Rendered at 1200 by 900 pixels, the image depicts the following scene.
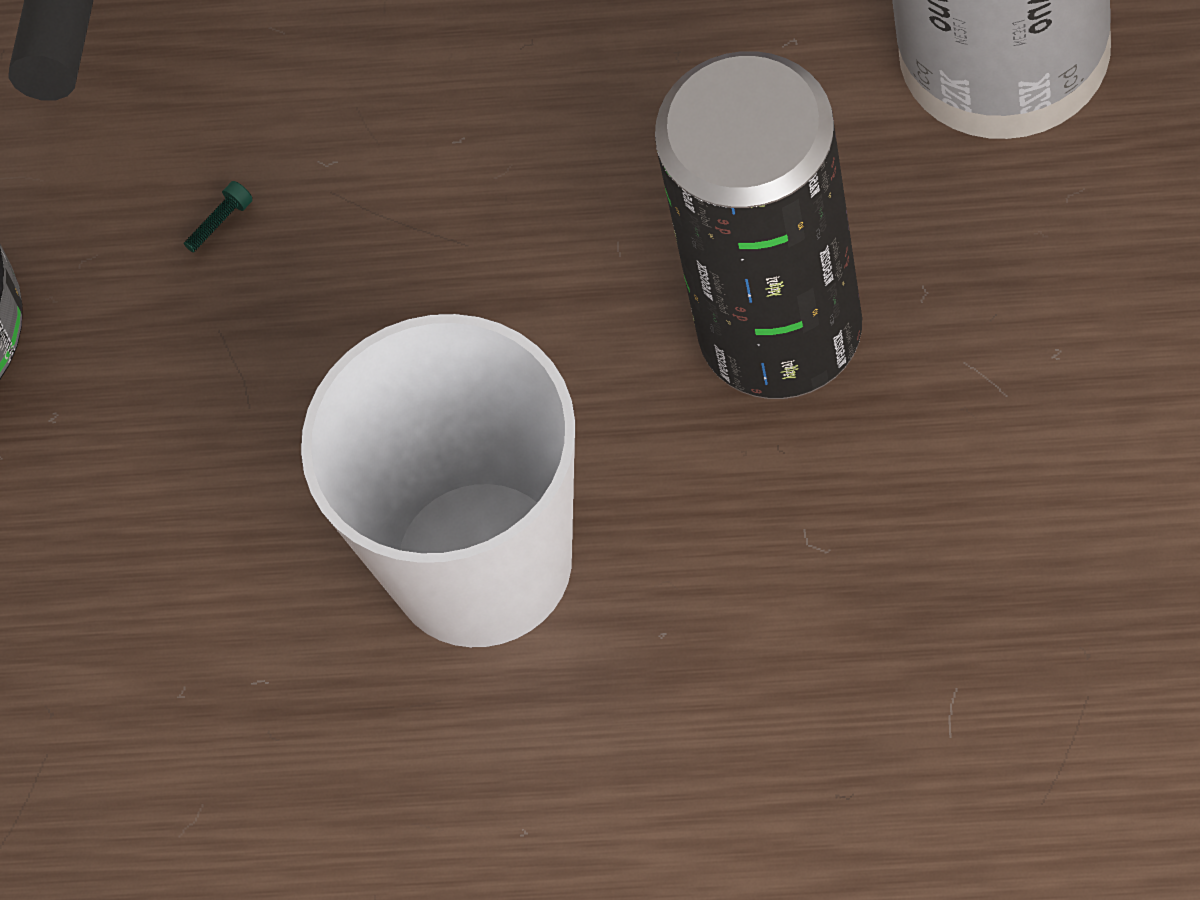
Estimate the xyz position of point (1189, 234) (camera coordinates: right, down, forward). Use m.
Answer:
(0.189, -0.069, 1.455)

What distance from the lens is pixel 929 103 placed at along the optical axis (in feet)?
4.853

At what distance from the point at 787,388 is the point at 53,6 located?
0.267 meters

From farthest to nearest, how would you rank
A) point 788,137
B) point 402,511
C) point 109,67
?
1. point 109,67
2. point 402,511
3. point 788,137

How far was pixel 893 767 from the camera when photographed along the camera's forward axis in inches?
54.58

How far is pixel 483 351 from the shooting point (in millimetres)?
1378

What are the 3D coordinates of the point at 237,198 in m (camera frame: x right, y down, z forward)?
(-0.119, -0.083, 1.493)

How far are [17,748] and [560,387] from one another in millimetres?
216

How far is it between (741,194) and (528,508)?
15.6 centimetres

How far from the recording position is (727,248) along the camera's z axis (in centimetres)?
135.5

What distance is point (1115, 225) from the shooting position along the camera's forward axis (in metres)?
1.459

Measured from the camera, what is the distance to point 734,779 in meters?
1.391

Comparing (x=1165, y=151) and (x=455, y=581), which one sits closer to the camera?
(x=455, y=581)

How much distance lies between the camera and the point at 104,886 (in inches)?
55.12

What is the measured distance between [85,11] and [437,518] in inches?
7.97

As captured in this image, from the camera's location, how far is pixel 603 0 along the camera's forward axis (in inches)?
59.84
